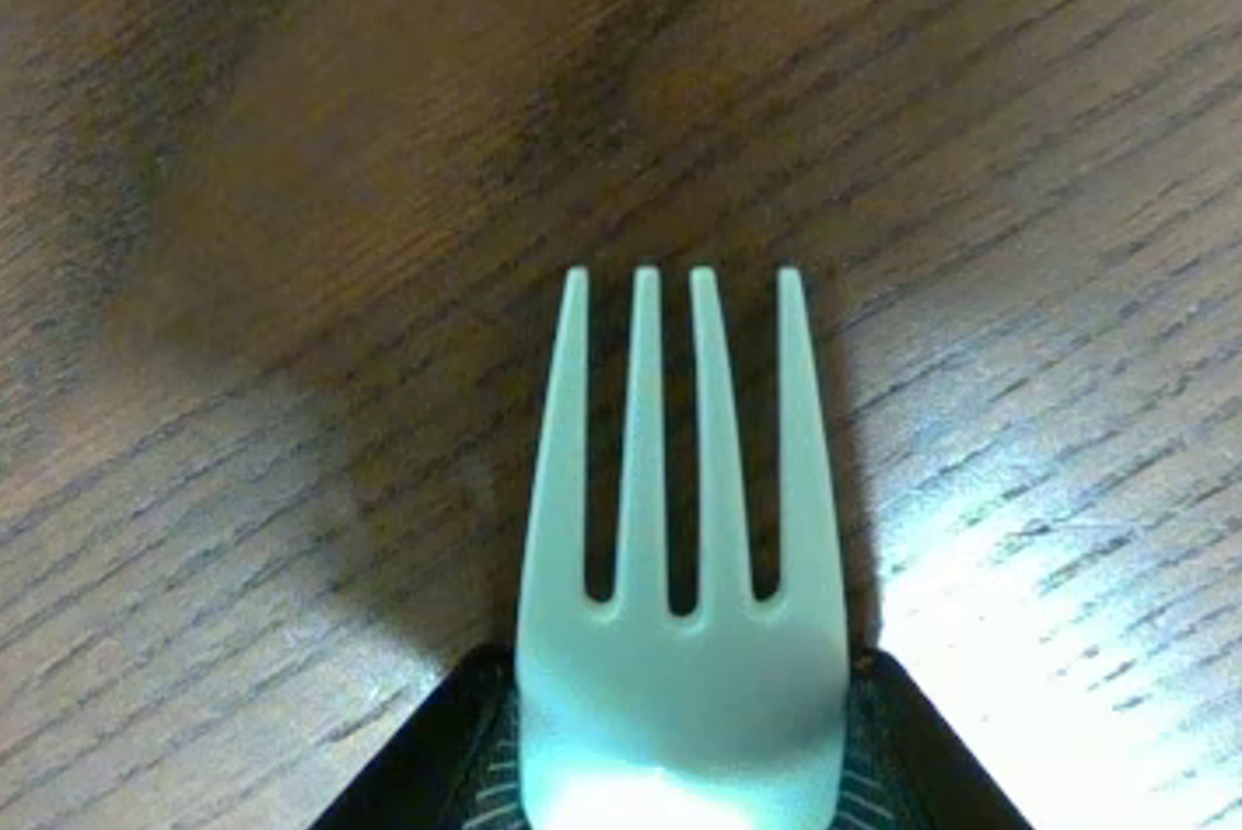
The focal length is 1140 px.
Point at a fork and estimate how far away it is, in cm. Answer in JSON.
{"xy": [676, 705], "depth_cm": 8.4}
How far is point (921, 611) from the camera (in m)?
0.094
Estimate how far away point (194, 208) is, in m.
0.082
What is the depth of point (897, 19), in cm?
7.7
